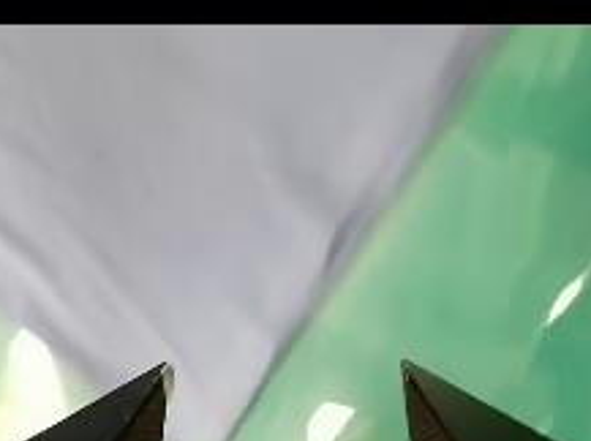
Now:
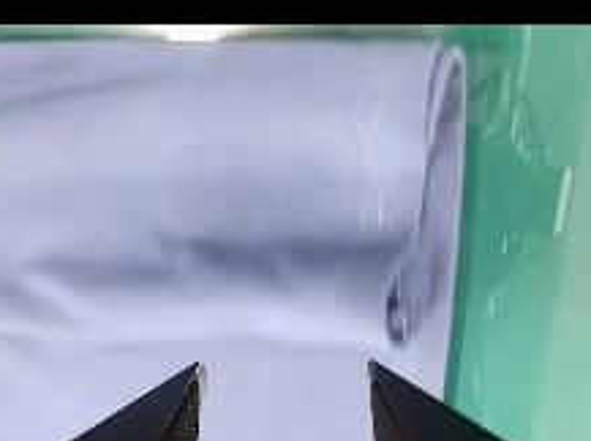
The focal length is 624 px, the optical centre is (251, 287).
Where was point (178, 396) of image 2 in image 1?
on the gripper
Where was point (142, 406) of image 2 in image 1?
on the gripper
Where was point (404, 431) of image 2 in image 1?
on the gripper
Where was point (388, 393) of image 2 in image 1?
on the gripper
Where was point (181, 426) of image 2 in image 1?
on the gripper
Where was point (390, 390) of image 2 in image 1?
on the gripper
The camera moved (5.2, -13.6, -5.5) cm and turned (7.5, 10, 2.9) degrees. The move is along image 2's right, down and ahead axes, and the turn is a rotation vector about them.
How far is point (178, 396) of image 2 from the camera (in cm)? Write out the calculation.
Match in image 1: it moves with the camera, so can't triangulate
Depth ~ 14.2 cm
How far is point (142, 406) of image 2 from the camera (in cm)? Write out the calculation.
Match in image 1: it moves with the camera, so can't triangulate
Depth ~ 13.5 cm
